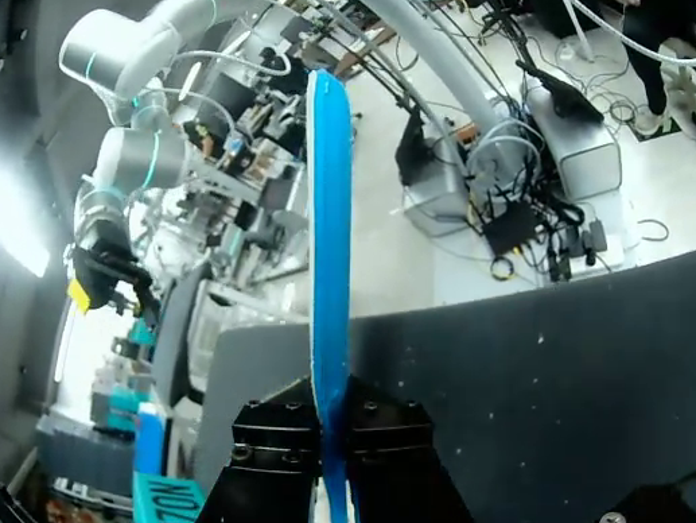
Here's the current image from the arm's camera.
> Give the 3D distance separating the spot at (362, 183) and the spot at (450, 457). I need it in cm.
182.5 cm
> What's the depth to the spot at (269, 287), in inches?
90.4 in
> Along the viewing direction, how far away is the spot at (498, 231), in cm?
86.7 cm
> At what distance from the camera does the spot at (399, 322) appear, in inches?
10.5 in
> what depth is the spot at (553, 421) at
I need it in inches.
5.0 in
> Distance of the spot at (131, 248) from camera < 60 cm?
yes
